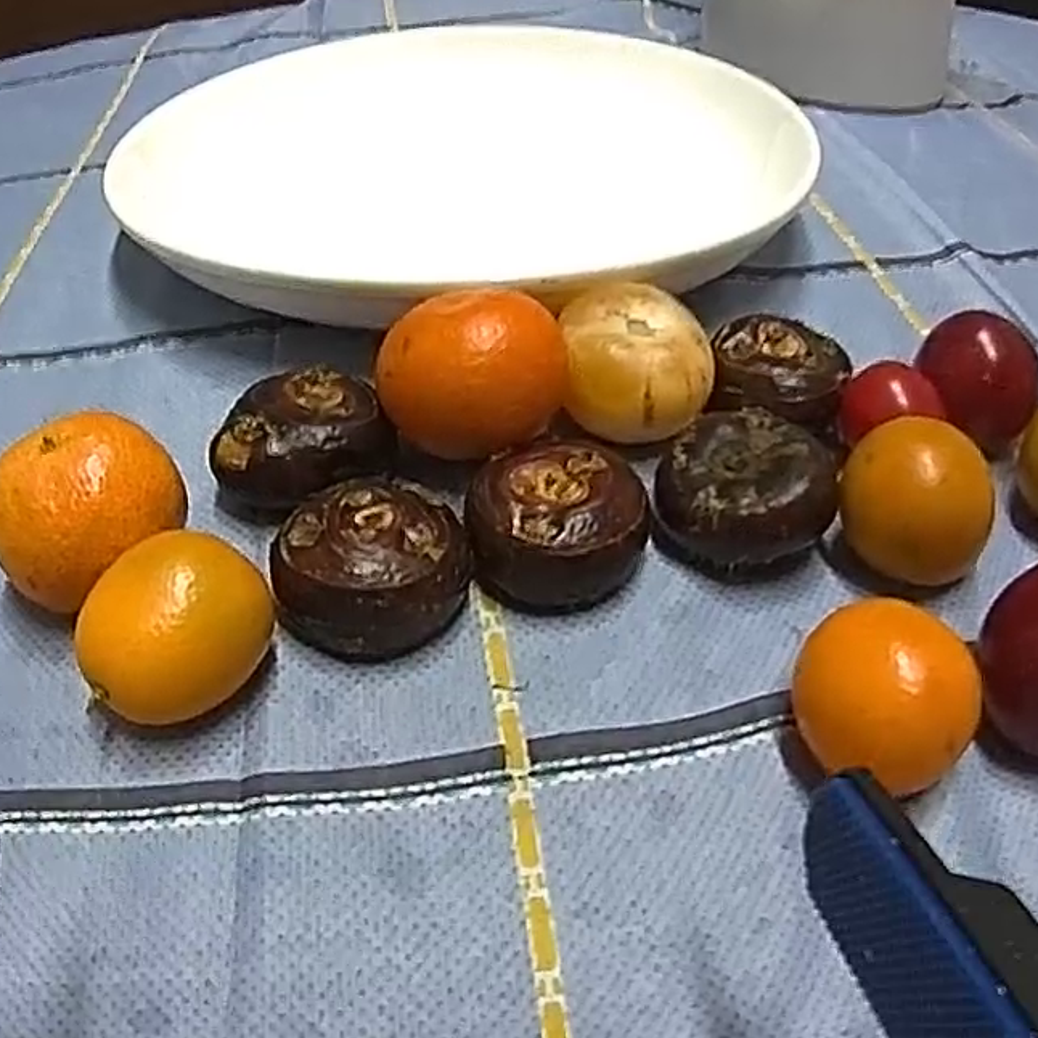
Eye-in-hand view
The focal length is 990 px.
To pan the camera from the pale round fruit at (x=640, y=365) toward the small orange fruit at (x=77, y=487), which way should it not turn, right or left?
right

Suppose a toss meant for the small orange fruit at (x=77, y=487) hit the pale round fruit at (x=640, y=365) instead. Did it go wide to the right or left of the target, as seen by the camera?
right

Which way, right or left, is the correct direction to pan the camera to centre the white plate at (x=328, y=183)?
left

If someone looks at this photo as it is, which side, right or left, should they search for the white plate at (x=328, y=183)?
left

